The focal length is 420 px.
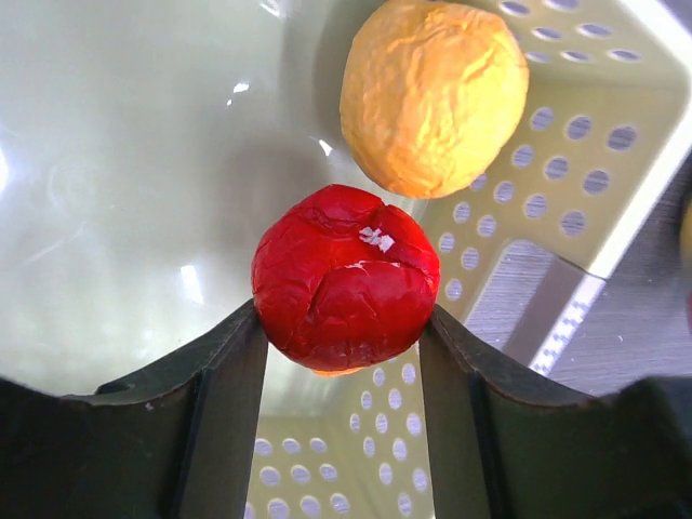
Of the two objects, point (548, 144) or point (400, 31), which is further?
point (548, 144)

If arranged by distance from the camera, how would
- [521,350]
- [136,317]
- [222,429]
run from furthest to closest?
[136,317]
[521,350]
[222,429]

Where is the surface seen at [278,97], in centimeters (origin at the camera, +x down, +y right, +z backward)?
(-5.9, -2.5, -15.3)

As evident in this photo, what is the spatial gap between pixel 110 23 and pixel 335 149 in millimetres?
84

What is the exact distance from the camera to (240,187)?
162 millimetres

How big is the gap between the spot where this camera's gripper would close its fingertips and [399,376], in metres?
0.063

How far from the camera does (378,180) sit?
0.473ft

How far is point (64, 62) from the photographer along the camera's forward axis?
0.126m

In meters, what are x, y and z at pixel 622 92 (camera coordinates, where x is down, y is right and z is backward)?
(-0.052, 0.086, -0.130)

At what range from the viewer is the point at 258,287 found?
123mm

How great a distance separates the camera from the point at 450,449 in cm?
9.7

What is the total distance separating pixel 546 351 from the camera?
5.59 inches

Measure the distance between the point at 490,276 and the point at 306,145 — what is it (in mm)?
87

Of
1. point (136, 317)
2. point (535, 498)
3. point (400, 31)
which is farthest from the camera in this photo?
point (136, 317)

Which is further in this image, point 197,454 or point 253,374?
point 253,374

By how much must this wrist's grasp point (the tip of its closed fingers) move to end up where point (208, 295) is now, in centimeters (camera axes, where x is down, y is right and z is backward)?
(-0.3, -5.5, -2.7)

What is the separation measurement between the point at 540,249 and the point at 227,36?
12.8 centimetres

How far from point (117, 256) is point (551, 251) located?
0.509 ft

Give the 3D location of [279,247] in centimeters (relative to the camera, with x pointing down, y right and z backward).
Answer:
(-0.4, -1.9, -12.2)

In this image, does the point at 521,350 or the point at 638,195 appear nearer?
the point at 638,195

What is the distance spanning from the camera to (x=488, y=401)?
73mm

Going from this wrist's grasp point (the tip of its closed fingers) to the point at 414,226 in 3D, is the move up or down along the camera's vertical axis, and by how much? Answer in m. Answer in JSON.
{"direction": "up", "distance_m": 0.027}

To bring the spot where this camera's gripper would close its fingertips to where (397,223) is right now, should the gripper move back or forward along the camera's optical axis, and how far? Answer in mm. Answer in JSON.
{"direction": "back", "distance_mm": 23}

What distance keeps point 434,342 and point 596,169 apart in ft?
0.261

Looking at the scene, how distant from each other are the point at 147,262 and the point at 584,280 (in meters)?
0.154

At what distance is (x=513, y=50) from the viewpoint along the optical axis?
0.121m

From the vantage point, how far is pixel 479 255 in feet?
0.553
